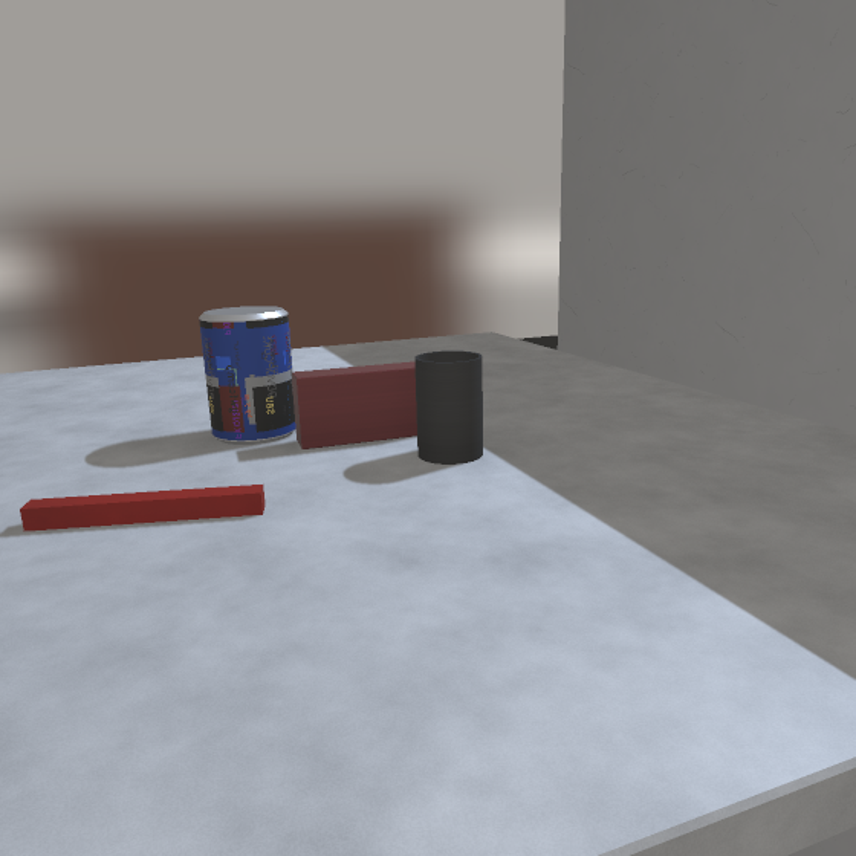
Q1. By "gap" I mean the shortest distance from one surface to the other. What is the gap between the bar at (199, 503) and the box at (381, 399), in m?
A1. 0.12

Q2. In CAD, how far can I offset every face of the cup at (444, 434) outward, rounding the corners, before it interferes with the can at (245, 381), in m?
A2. 0.12

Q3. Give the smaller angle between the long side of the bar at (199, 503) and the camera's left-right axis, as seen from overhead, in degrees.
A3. 7

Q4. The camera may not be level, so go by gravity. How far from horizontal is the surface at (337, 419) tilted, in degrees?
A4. 90

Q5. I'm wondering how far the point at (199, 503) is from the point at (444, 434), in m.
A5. 0.18

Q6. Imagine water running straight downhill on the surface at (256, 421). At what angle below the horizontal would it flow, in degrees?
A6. 90

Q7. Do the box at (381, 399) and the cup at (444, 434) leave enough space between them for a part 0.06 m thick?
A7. No

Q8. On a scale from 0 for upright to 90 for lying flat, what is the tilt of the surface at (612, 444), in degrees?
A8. 90

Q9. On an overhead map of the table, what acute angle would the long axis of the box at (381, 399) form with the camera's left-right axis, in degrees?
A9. 18

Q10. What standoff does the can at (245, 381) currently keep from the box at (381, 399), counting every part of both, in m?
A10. 0.01

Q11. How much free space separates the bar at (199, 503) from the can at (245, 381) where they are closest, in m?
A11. 0.14

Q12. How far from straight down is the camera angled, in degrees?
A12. 74

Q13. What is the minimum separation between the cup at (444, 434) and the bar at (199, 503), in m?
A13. 0.13

